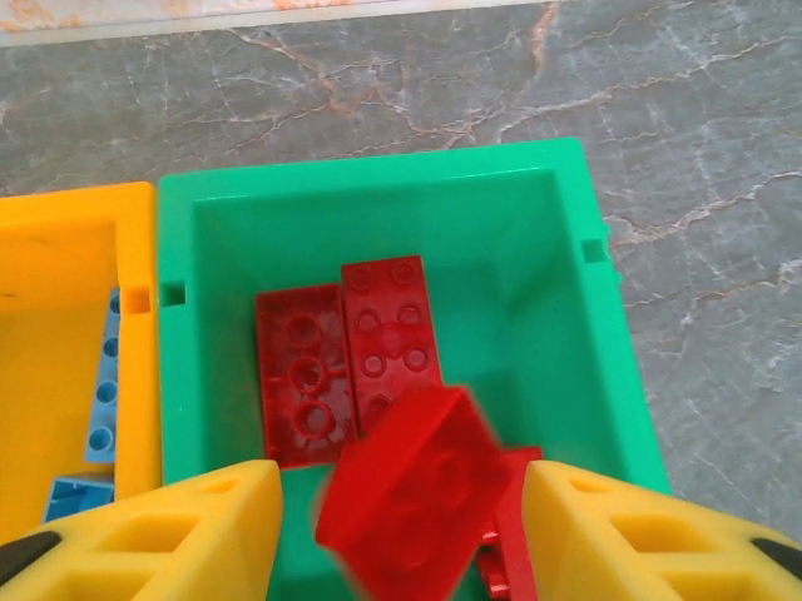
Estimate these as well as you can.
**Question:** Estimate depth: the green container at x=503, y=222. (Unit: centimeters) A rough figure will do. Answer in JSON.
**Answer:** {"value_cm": 16}

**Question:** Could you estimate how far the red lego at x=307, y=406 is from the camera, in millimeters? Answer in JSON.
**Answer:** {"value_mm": 174}

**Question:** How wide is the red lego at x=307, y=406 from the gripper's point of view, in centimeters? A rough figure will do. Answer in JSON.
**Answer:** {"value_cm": 3}

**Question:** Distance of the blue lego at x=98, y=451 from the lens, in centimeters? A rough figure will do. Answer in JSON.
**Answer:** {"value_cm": 17}

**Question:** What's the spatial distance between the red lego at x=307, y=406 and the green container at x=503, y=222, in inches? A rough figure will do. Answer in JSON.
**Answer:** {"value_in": 4}

